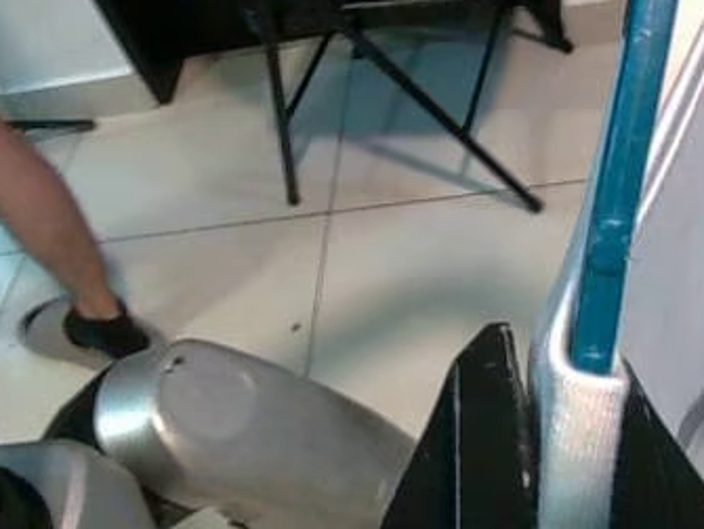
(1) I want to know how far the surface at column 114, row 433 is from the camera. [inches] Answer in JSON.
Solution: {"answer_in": 16.2}
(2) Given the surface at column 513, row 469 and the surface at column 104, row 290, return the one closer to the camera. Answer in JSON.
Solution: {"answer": "surface at column 513, row 469"}
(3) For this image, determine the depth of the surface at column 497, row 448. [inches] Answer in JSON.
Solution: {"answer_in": 3.0}
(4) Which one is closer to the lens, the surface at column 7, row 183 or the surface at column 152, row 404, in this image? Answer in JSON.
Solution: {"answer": "surface at column 152, row 404"}
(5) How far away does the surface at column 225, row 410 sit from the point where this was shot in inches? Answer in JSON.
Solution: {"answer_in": 16.7}
